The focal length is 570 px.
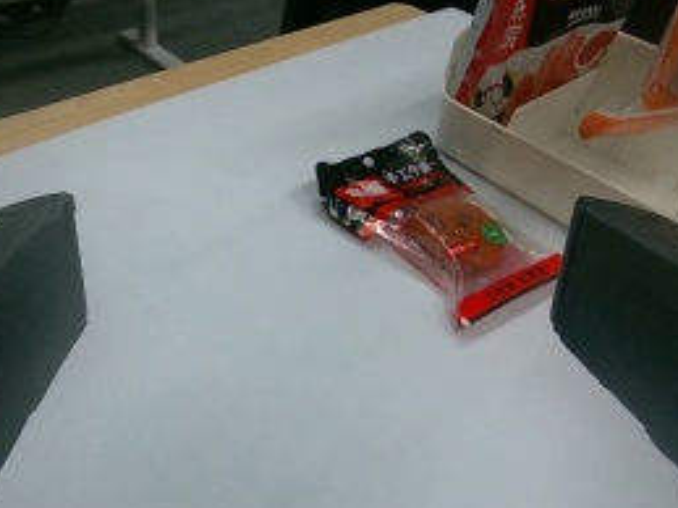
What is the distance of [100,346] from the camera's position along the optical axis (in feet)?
0.932

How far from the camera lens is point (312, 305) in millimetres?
330

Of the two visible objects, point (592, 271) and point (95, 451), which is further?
point (95, 451)

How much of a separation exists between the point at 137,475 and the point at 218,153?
0.830ft

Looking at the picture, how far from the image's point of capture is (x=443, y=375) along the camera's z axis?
30.9 cm

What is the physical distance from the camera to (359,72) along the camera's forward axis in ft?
1.841

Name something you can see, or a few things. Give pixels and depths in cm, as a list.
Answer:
- tray (674, 179): 47.0 cm
- small red-and-black packet (438, 221): 37.0 cm

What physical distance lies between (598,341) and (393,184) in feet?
1.084

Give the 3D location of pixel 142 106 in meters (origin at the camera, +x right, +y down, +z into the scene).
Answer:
(-0.170, -0.128, 0.475)

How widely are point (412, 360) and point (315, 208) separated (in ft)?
0.436

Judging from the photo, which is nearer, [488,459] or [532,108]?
[488,459]

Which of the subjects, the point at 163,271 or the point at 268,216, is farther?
the point at 268,216

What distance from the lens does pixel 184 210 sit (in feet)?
1.217

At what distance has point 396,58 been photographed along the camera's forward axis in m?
0.598

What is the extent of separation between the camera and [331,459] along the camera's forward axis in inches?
10.34

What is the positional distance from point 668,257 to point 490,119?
382mm

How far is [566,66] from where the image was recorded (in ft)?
1.462

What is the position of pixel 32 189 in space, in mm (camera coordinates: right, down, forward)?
(-206, -43, 362)
